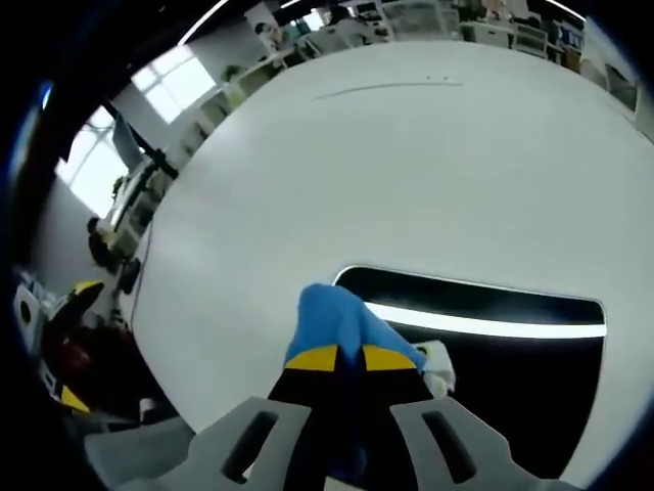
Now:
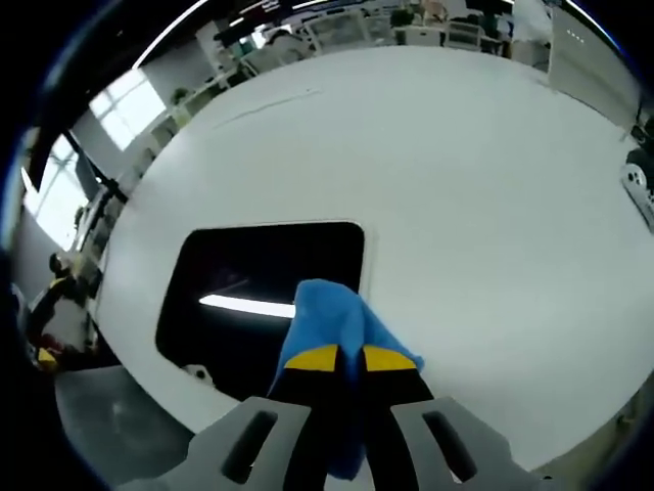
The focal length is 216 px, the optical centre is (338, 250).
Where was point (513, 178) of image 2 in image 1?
out of view
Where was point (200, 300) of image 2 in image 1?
hidden
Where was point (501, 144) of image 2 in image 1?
out of view
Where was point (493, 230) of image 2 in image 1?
out of view
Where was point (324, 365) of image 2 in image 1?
on the gripper
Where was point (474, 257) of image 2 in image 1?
out of view
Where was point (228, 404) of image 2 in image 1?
out of view
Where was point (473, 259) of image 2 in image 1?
out of view
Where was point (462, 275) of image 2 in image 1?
out of view
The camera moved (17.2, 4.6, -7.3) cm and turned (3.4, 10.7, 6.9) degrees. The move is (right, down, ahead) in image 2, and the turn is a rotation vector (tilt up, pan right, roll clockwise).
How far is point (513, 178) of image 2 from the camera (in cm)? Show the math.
In image 1: out of view, so can't triangulate
Estimated depth ≈ 16.5 cm
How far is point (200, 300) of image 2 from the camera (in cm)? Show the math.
In image 1: hidden, so can't triangulate
Estimated depth ≈ 18.1 cm
